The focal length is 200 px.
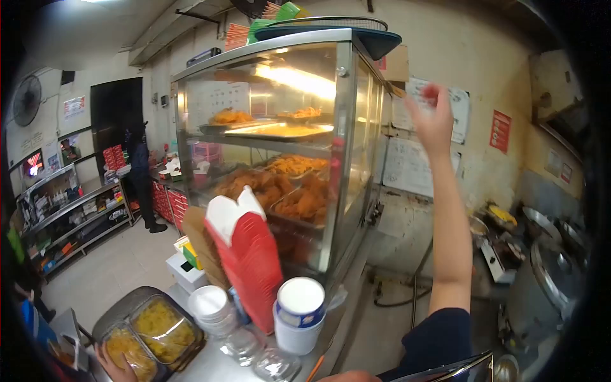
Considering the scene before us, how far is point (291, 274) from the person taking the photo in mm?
596

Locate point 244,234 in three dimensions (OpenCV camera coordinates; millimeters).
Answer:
(-95, 73, 335)

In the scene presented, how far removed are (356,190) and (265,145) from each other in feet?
1.073

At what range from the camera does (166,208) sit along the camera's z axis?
1.982m

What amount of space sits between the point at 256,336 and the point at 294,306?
0.284 metres

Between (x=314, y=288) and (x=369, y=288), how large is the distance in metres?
1.401

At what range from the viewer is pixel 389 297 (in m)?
1.410

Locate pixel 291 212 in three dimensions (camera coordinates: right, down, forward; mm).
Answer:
(-20, 54, 530)

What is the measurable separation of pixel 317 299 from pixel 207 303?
36.5cm

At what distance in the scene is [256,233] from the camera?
35.6 centimetres

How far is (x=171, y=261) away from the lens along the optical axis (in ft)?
2.118

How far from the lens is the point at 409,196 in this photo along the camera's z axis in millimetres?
1363

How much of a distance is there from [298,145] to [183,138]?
45.6 centimetres

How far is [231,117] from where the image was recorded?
1.945 feet

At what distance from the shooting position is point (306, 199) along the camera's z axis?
52.3 cm

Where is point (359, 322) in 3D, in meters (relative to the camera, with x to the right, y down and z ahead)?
(0.478, 1.014, 1.243)

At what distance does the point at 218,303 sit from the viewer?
0.494 metres
